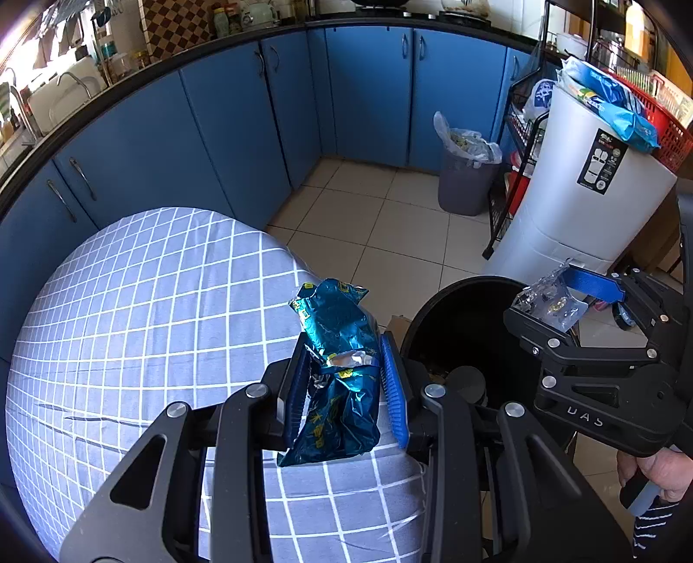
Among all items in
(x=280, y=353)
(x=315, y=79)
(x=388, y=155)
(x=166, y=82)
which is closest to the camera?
(x=280, y=353)

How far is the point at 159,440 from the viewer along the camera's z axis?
0.166 feet

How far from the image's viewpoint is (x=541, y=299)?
0.148m

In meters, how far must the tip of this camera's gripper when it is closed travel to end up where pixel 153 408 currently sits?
0.146

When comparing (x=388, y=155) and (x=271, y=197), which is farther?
(x=388, y=155)

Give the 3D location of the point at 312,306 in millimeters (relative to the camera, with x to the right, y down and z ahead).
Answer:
(-13, 11, 106)

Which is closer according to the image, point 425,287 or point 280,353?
point 280,353

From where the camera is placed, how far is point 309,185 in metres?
1.236

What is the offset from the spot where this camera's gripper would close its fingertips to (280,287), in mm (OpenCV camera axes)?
(-46, -28, 55)

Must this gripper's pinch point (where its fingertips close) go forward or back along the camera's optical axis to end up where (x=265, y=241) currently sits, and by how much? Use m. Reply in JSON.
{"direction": "forward", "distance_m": 0.081}

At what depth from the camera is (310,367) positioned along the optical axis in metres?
0.101

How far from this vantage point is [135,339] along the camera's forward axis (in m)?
0.166

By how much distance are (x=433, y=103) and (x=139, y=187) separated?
1.099m

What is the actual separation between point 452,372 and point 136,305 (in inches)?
16.98

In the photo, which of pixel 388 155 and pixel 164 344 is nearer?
pixel 164 344

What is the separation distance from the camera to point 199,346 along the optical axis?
16.3 centimetres

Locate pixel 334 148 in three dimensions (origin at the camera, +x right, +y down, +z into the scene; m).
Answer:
(-0.059, -0.680, 1.280)

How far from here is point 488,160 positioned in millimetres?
820

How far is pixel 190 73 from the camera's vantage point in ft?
1.440

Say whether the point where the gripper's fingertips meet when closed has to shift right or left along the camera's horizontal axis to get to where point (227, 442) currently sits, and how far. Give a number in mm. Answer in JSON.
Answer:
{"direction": "left", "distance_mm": 30}

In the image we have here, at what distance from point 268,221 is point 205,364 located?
97.0cm

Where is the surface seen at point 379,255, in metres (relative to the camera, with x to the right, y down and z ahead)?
(0.123, -0.085, 0.970)

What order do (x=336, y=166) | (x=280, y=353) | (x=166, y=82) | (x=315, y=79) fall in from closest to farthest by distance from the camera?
(x=280, y=353) → (x=166, y=82) → (x=315, y=79) → (x=336, y=166)

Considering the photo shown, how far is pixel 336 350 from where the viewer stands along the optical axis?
100 millimetres

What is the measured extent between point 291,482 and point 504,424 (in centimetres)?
11.7

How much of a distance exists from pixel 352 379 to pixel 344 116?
129.1 cm
